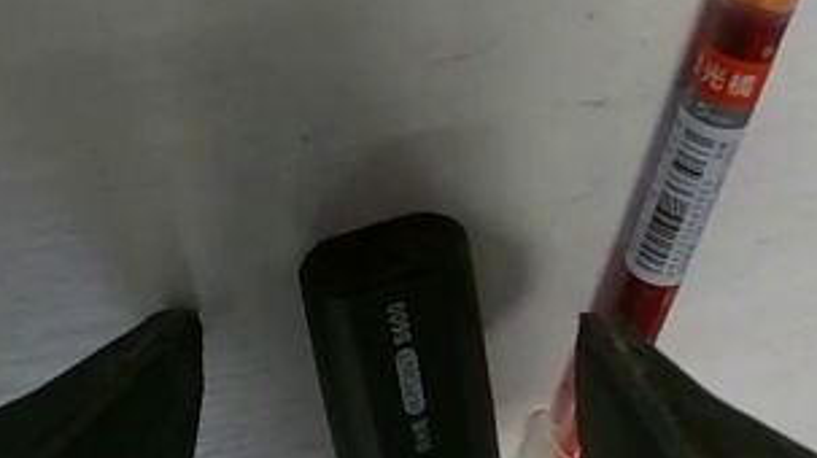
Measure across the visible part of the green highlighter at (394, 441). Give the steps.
Physical span: about 2.5 cm
Edges: (336, 451), (493, 425)
Span in the image = sqrt((493 - 336)^2 + (451 - 425)^2) = 159 px
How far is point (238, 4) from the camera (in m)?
0.119
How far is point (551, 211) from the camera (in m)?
0.158
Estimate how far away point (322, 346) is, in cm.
15.1
